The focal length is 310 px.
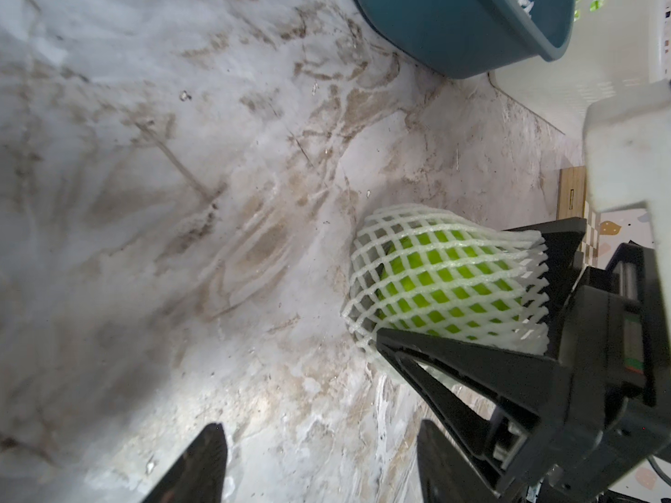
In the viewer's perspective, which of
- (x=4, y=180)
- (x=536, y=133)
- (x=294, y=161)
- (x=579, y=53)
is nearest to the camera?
(x=4, y=180)

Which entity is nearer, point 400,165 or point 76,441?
point 76,441

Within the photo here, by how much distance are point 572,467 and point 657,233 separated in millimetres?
80

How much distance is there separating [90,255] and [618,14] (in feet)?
0.97

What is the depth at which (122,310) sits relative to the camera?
0.322 feet

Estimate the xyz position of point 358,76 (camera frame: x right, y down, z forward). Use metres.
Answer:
(0.012, -0.088, 0.171)

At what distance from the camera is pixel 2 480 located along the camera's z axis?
0.08 meters

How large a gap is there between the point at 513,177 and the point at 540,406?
273 millimetres

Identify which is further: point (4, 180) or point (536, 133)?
point (536, 133)

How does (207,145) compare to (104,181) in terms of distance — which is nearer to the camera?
(104,181)

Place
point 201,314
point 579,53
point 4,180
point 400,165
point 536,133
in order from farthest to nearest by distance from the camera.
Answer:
point 536,133 → point 579,53 → point 400,165 → point 201,314 → point 4,180

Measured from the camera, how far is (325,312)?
15.9 cm

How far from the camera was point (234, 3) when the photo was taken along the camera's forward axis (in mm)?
123

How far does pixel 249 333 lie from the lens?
0.425 feet

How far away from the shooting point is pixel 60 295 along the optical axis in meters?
0.09

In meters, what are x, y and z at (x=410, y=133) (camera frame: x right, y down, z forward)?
(0.048, -0.071, 0.205)

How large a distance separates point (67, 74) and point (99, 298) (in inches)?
2.46

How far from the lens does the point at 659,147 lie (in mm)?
83

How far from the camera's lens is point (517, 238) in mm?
161

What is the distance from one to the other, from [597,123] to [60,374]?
17.0 centimetres

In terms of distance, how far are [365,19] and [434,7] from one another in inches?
1.55

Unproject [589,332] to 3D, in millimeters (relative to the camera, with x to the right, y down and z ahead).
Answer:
(102, 31, 128)

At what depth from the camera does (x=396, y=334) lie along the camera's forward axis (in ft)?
0.49
